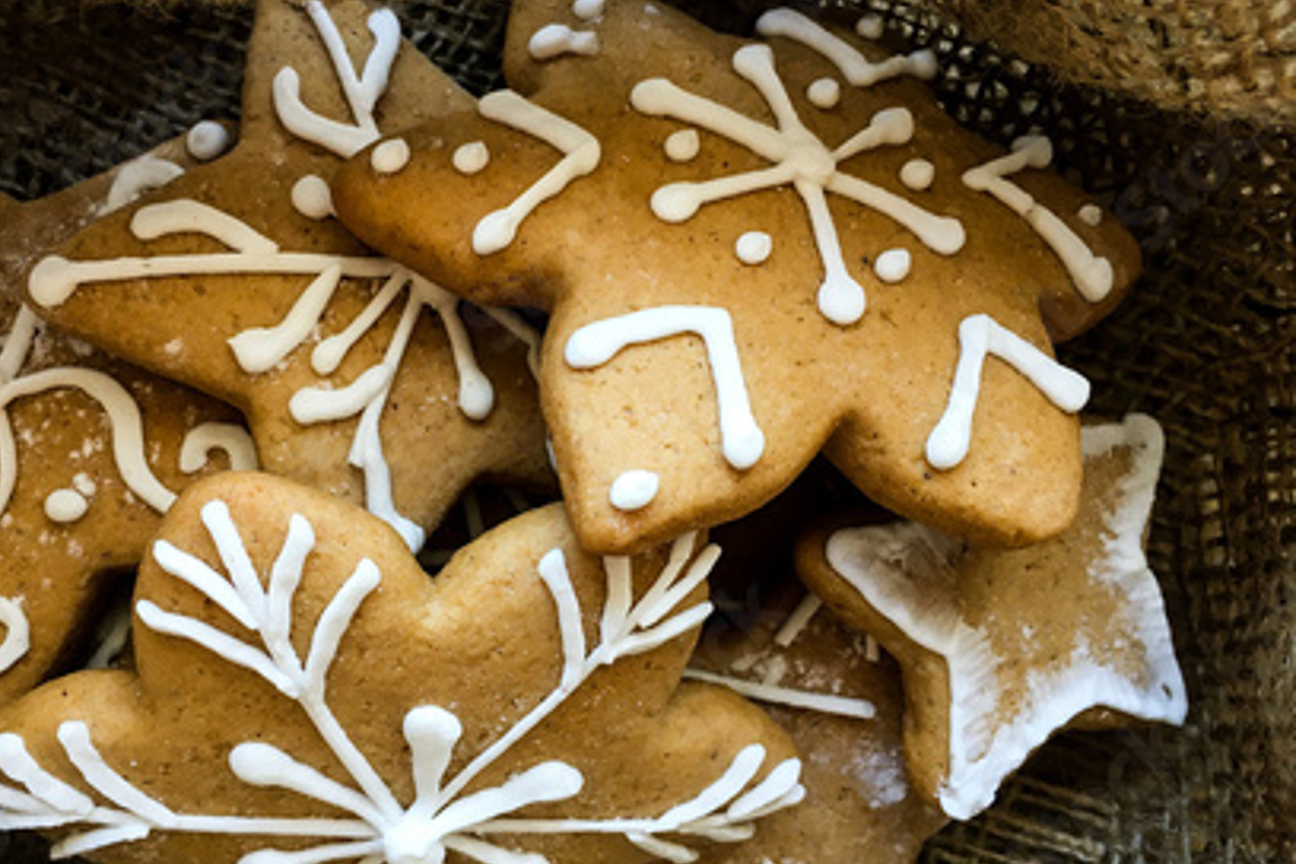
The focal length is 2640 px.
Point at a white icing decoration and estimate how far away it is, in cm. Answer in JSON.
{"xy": [363, 789], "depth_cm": 27.7}
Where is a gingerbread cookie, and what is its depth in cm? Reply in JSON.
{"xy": [389, 735], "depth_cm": 27.5}
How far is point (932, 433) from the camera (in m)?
0.269
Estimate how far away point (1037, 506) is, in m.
0.270
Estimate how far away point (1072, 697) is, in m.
0.293
